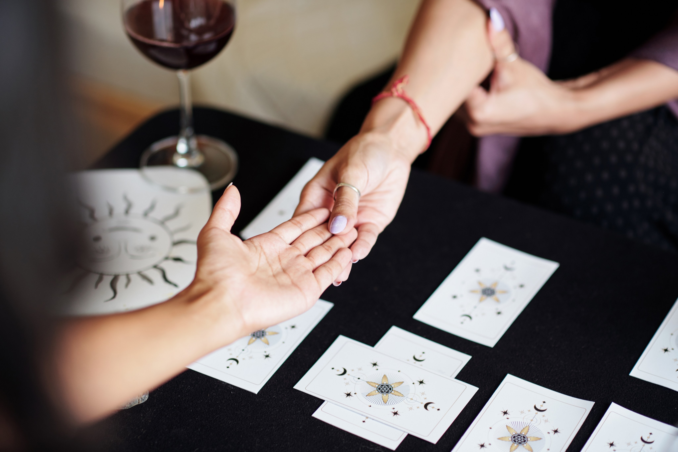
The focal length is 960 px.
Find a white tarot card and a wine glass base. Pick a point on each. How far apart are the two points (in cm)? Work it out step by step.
White tarot card: at (386, 389), depth ≈ 60.1 cm
Wine glass base: at (208, 168), depth ≈ 79.4 cm
Gap in the image plane ≈ 20.4 cm
Depth gap = 79.4 − 60.1 = 19.3 cm
Total distance = √(gap in the image plane² + depth gap²) = √(20.4² + 19.3²) = 28.1 cm
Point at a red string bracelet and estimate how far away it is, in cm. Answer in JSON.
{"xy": [406, 98], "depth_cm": 80.3}
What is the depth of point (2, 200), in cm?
33.3
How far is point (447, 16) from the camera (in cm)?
84.2
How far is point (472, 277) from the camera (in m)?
0.69
